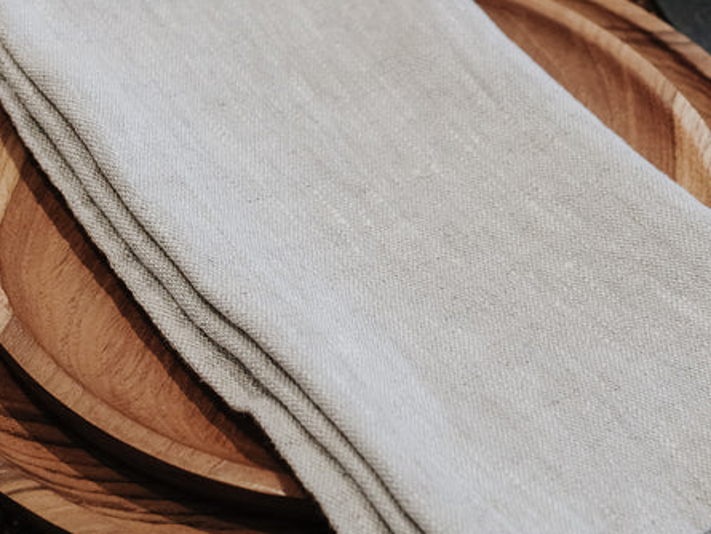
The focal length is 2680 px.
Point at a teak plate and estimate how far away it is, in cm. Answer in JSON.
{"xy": [135, 357], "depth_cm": 58.6}
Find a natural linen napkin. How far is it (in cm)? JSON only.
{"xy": [419, 267], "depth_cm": 59.1}
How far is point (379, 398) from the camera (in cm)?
56.1
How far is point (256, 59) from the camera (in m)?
0.635
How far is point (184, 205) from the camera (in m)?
0.594
